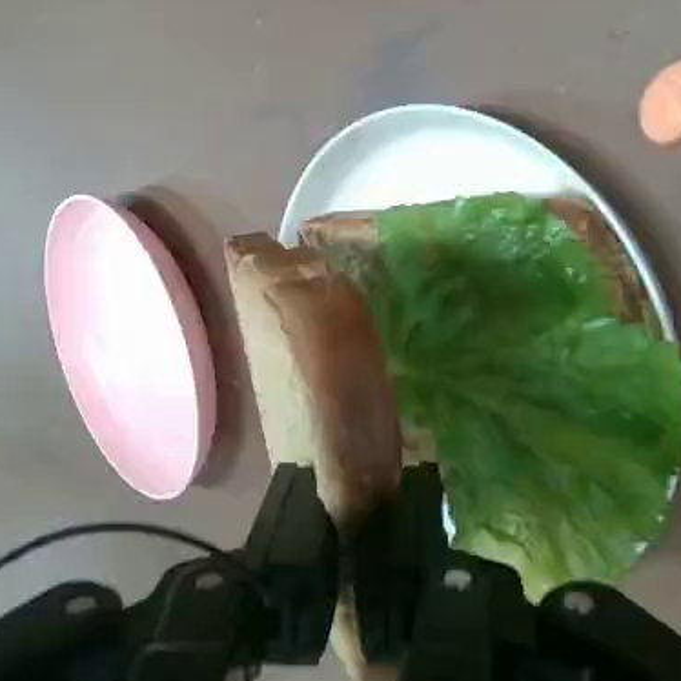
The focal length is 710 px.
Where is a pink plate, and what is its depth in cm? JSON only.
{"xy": [128, 326], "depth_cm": 47.1}
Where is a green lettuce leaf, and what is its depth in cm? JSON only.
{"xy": [556, 408], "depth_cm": 20.2}
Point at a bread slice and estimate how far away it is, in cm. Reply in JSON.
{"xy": [326, 399], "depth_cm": 12.6}
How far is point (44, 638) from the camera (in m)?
0.091
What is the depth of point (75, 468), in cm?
63.8
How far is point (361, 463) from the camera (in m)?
0.127
